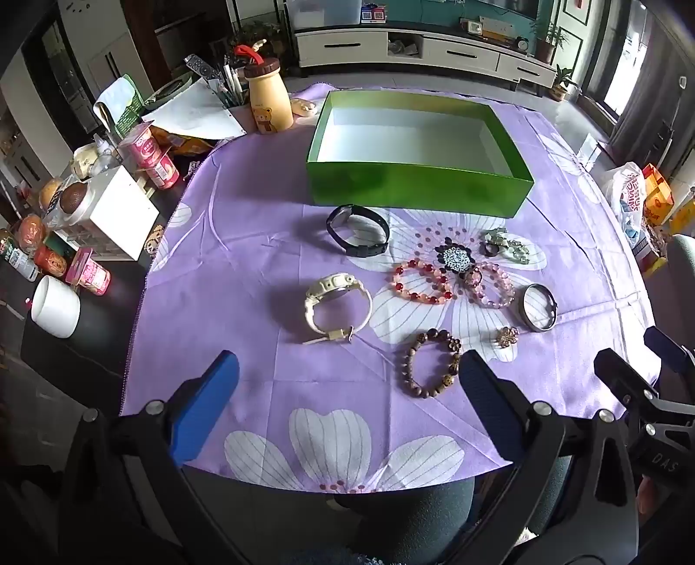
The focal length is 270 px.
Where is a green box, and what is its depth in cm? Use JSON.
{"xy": [382, 147], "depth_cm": 38.6}
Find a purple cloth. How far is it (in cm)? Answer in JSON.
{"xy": [317, 417], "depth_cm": 22.1}
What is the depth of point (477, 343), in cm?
24.5
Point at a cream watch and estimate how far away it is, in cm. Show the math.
Position in the image: (329, 287)
Endpoints: (338, 273), (339, 339)
Span in the image = sqrt((339 - 338)**2 + (339 - 273)**2) = 66 px
Actual span ~ 6.1 cm
Distance from the camera = focal length * actual span / span in the image = 270 * 6.1 / 66 = 25.0 cm
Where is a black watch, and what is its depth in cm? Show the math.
Position in the image: (339, 216)
Endpoints: (339, 206), (380, 253)
Span in the image = sqrt((380 - 339)**2 + (253 - 206)**2) = 62 px
Actual span ~ 7.0 cm
Distance from the camera = focal length * actual span / span in the image = 270 * 7.0 / 62 = 30.5 cm
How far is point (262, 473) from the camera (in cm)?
19.4
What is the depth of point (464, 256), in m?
0.292
